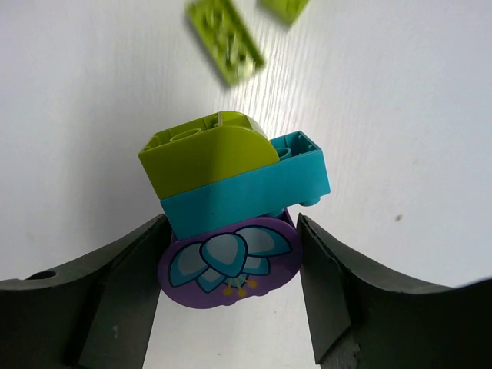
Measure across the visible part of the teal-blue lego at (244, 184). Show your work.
Physical span ≈ 6.2 cm
Opposite edges: (163, 208), (323, 162)
Span in the image = √((323 - 163)² + (208 - 162)²) = 166 px
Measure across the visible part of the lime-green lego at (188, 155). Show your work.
Physical span ≈ 4.4 cm
Opposite edges: (145, 170), (262, 132)
Span in the image = √((262 - 145)² + (170 - 132)²) = 123 px
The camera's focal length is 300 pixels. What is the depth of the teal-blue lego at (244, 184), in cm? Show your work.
Depth = focal length × physical span / span in the image = 300 × 6.2 / 166 = 11.2 cm
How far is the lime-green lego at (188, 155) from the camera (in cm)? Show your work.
Depth = focal length × physical span / span in the image = 300 × 4.4 / 123 = 10.7 cm
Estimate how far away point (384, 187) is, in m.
0.277
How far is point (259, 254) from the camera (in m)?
0.124
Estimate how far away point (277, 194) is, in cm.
11.3
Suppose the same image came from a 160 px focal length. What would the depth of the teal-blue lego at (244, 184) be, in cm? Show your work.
Depth = focal length × physical span / span in the image = 160 × 6.2 / 166 = 6.0 cm
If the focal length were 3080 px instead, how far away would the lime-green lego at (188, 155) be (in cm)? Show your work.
Depth = focal length × physical span / span in the image = 3080 × 4.4 / 123 = 110.2 cm
